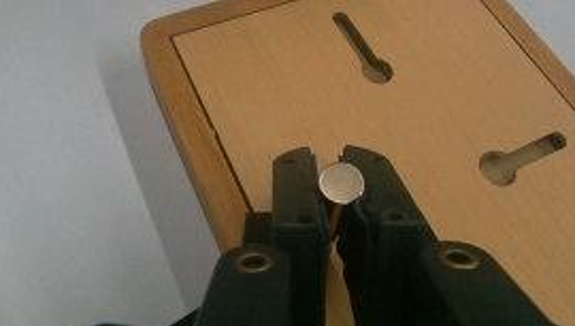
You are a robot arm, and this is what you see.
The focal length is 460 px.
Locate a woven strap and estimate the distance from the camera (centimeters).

Woven strap not visible.

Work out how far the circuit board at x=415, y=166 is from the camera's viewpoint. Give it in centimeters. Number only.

Circuit board not visible.

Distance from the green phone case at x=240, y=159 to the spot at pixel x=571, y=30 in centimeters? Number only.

Green phone case not visible.

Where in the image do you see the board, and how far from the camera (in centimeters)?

x=475, y=90, 12.6 centimeters

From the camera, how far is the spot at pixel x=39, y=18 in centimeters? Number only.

14.8

